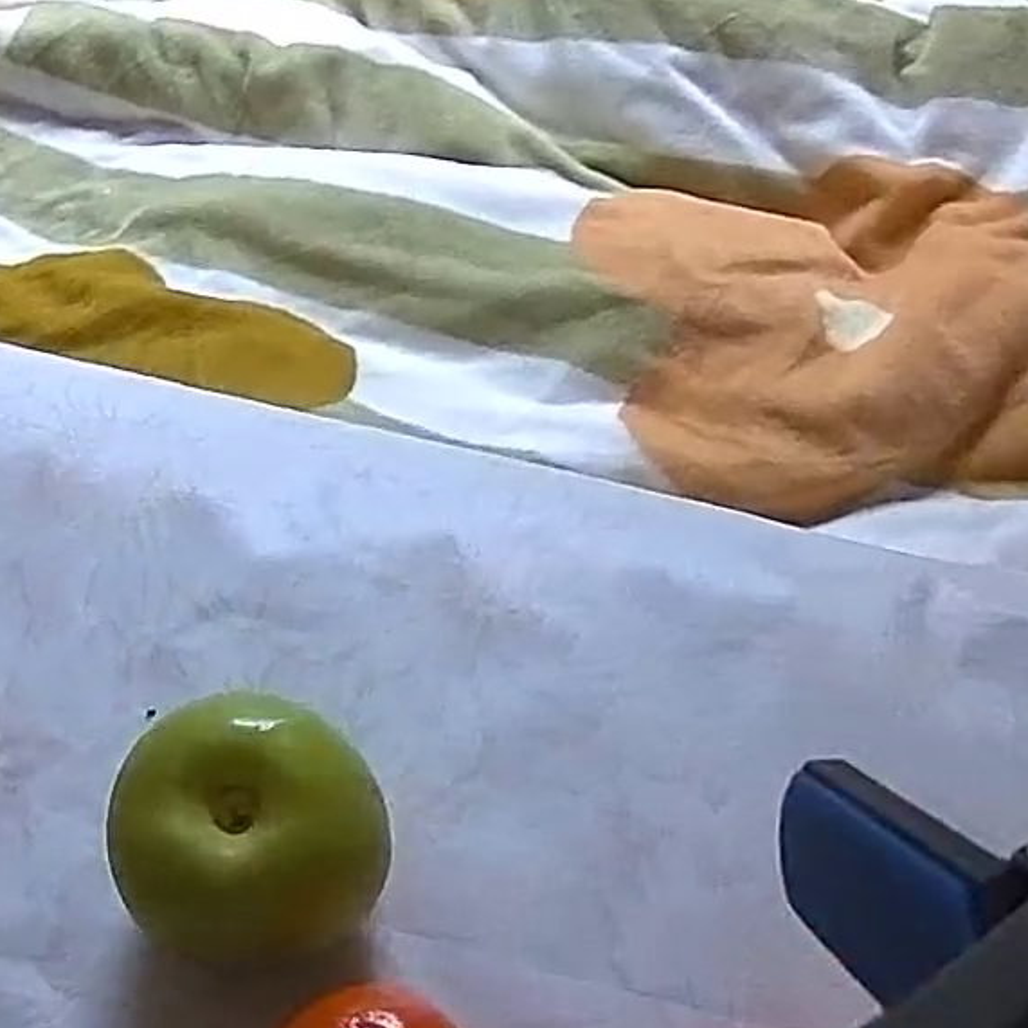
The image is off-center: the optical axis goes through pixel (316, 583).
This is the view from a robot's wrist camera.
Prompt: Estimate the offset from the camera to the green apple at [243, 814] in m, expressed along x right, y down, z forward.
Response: (-0.020, 0.065, 0.238)

